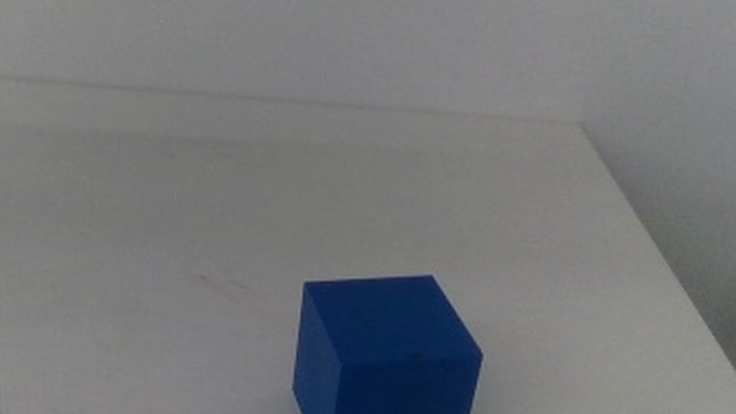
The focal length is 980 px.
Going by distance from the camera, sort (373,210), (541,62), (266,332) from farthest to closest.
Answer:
(541,62)
(373,210)
(266,332)

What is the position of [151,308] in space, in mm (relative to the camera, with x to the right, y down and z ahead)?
(-94, 44, 421)

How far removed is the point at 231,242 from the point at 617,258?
0.201 meters

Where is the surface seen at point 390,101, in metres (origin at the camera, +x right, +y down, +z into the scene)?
(0.015, -0.070, 0.658)

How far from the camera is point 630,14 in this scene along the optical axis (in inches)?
25.31

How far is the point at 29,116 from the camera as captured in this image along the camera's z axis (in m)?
0.566

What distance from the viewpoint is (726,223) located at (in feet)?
2.371

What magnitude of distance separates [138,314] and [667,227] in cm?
43.5

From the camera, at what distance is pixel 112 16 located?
24.19 inches

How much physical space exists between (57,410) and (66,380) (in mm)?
18

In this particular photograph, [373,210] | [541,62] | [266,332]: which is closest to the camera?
[266,332]

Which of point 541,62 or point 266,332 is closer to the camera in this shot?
point 266,332

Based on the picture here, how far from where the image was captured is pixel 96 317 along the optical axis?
410 millimetres

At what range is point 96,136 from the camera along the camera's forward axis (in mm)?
558

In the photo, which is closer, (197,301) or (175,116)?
(197,301)

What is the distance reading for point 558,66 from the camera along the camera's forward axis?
65.7 centimetres

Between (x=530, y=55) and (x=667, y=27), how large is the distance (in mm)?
86

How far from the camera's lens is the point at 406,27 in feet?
2.081

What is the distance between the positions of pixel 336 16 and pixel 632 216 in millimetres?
217

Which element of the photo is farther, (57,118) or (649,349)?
(57,118)

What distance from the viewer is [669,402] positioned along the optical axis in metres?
0.420

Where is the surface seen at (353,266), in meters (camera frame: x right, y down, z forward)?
(-0.007, 0.029, 0.479)

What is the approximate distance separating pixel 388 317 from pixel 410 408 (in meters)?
0.033
